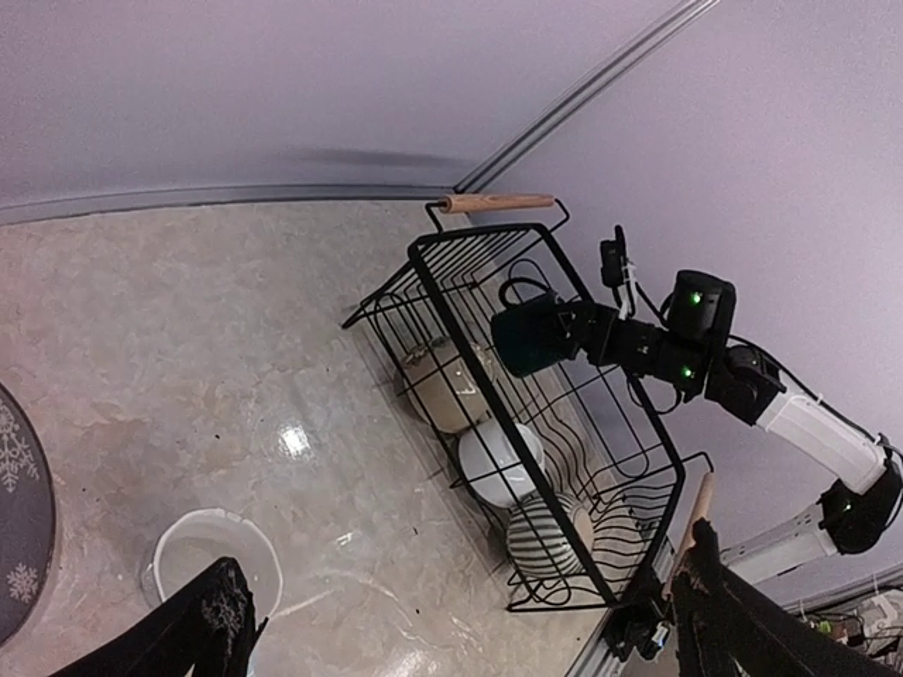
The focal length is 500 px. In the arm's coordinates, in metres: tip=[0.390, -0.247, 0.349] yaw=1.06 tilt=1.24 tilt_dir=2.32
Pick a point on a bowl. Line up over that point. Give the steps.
Bowl: pixel (541, 550)
Going straight down, the gripper lands at: (166, 617)
Gap right in the picture ~ 0.336 m
Gap up in the picture ~ 0.104 m
Picture right, in the arm's axes = (cos(yaw), sin(yaw)) = (cos(1.06), sin(1.06)) = (0.489, 0.872)
Picture up, in the arm's axes = (-sin(yaw), cos(yaw)) = (-0.872, 0.489)
Move = gap right * picture right + gap up * picture up = 0.336 * (0.489, 0.872) + 0.104 * (-0.872, 0.489) = (0.074, 0.344) m
Goal = tip + move = (0.390, -0.247) + (0.074, 0.344) = (0.464, 0.097) m
Length of the move = sqrt(0.074**2 + 0.344**2) = 0.352 m
Lined up before moving (within 0.02 m)? 0.352 >= 0.02, so no
